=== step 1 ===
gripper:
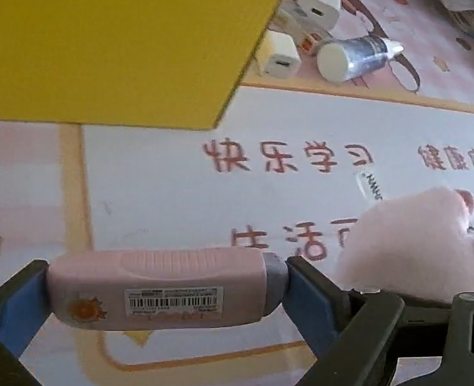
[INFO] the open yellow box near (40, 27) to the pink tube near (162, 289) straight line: 15.0 centimeters
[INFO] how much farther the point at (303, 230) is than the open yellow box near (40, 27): 8.8 centimeters
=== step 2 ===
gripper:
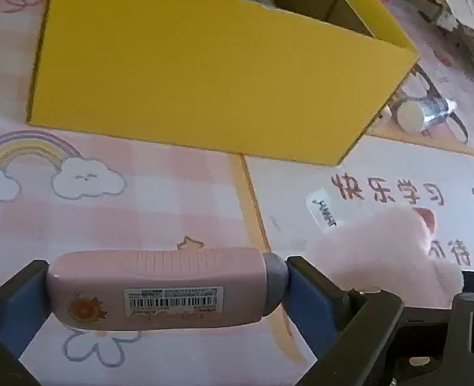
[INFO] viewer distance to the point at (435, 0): 71.0 centimeters
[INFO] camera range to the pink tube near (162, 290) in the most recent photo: 12.6 centimeters
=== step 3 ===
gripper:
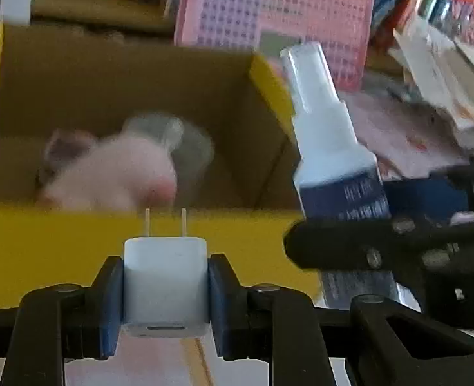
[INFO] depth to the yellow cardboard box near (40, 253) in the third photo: 22.8 centimeters
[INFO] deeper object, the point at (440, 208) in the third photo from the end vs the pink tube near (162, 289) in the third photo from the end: The point at (440, 208) in the third photo from the end
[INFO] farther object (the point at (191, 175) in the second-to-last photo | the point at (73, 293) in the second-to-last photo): The point at (191, 175) in the second-to-last photo
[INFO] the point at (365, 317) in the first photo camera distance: 9.2 centimeters
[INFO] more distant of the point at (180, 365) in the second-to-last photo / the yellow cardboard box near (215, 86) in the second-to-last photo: The yellow cardboard box near (215, 86) in the second-to-last photo
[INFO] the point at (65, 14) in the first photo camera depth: 20.4 centimeters
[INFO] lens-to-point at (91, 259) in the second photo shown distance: 12.8 centimeters
